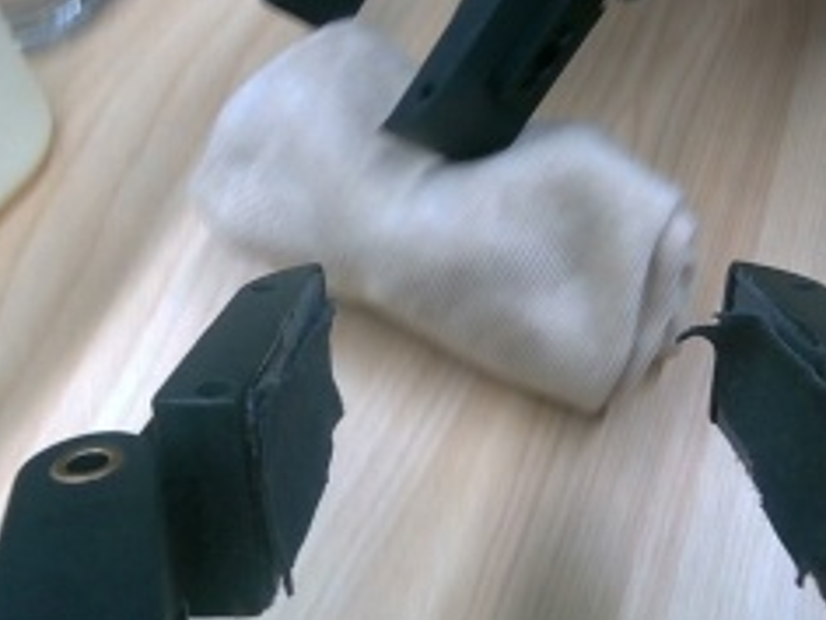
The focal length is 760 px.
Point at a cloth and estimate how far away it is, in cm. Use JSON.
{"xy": [516, 253], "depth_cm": 14.2}
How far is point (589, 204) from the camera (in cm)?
14.0
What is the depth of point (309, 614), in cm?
13.3
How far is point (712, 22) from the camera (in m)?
0.22
